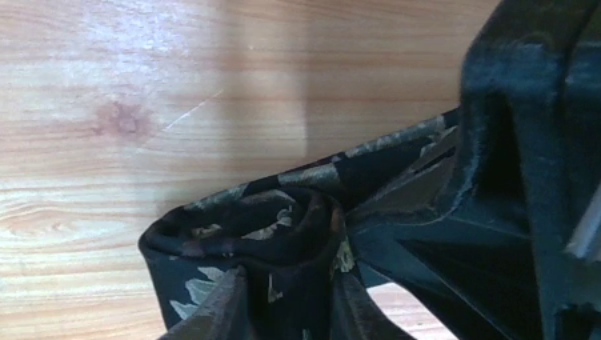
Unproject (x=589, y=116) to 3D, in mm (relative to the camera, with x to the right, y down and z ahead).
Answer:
(30, -6, 61)

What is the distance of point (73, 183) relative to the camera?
0.179 metres

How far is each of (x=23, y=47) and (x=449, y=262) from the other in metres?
0.128

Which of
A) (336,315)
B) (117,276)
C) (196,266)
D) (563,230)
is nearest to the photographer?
(563,230)

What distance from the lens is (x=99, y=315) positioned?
0.656 feet

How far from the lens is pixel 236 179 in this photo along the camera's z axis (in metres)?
0.183

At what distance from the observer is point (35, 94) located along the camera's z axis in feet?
0.549

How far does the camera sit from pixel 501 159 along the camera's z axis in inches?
3.23

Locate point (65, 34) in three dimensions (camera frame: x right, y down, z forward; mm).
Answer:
(-65, -37, 161)

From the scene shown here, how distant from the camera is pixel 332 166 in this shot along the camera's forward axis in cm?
17.8

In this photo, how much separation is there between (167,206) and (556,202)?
135mm

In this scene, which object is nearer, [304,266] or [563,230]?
[563,230]

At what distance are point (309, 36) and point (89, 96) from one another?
0.216 ft

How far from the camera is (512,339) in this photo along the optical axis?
12.8cm

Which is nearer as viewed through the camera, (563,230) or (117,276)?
(563,230)

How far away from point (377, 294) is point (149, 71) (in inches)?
4.28

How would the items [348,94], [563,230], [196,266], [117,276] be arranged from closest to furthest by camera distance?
[563,230] → [196,266] → [348,94] → [117,276]

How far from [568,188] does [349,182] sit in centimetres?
10.8

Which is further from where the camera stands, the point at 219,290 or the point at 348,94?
the point at 348,94

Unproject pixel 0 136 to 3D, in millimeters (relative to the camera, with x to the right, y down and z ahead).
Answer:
(-90, -10, 171)

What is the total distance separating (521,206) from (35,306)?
0.171 meters

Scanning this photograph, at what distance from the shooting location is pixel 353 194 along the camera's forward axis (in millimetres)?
178

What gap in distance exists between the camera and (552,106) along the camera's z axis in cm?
6.3
